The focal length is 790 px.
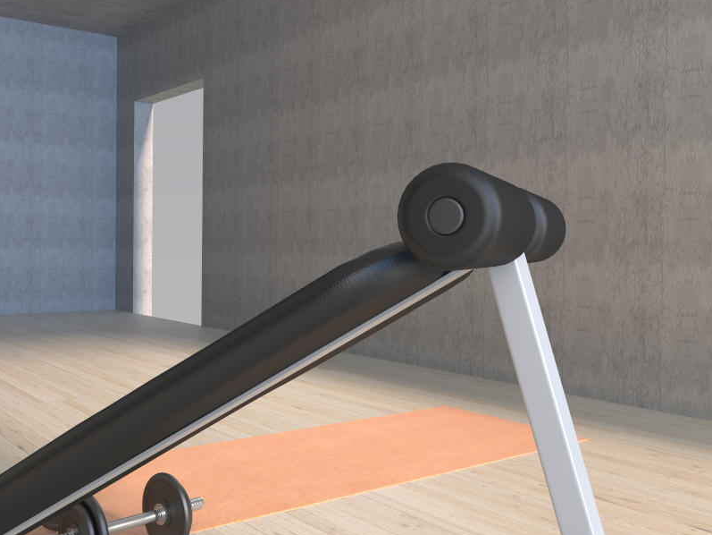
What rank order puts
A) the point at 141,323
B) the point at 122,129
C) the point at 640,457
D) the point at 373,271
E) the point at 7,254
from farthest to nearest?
the point at 122,129 → the point at 7,254 → the point at 141,323 → the point at 640,457 → the point at 373,271

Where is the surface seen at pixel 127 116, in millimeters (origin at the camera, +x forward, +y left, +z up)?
(7818, 2261, 1489)

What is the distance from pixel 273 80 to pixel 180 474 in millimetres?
3889

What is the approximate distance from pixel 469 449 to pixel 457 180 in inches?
87.2

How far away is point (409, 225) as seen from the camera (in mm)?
602

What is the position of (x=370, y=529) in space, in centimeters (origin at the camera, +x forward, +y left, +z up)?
(192, -3, -63)

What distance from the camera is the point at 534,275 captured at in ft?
12.7

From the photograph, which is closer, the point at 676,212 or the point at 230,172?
the point at 676,212

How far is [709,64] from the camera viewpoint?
316 cm

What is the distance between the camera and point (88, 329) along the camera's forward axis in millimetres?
6205

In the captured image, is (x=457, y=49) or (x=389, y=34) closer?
(x=457, y=49)

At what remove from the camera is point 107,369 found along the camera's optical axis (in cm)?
429

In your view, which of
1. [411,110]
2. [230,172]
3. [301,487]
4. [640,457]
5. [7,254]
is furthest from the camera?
[7,254]

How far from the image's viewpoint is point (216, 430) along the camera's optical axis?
9.55 feet

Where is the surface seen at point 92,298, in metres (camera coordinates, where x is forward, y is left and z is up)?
(7.95, 2.64, -0.31)

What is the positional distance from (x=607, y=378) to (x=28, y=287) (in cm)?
585

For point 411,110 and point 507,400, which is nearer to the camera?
point 507,400

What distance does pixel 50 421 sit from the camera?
302cm

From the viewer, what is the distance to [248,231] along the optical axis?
5.99 meters

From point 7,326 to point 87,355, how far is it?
1999mm

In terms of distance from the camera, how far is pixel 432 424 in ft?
9.98

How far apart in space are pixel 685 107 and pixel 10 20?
639 cm

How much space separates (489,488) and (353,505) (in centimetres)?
42
